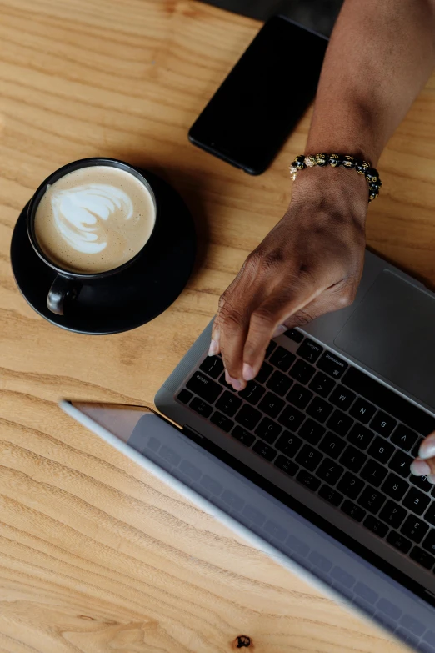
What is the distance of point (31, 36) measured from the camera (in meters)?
0.66

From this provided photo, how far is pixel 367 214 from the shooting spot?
0.59m

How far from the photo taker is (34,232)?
0.52m

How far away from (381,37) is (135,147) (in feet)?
0.97

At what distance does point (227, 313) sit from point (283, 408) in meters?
0.12

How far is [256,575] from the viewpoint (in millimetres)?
520

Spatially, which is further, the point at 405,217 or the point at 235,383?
the point at 405,217

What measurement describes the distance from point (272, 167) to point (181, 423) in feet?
1.00

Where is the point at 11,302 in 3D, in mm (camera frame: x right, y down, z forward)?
(-227, -27, 585)

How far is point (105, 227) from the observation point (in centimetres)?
53

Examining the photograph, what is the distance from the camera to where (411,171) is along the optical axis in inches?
23.8

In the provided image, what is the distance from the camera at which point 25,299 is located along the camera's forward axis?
565mm

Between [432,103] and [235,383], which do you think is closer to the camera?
[235,383]

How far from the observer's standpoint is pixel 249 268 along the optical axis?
0.50 m

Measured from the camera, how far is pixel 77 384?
1.84 ft

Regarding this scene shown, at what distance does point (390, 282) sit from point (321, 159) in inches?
5.8

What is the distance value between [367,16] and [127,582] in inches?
25.2

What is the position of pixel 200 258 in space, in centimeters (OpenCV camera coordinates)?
(-2, -7, 58)

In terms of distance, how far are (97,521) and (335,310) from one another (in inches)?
12.7

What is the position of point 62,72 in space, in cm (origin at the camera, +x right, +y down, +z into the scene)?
(-19, -31, 65)
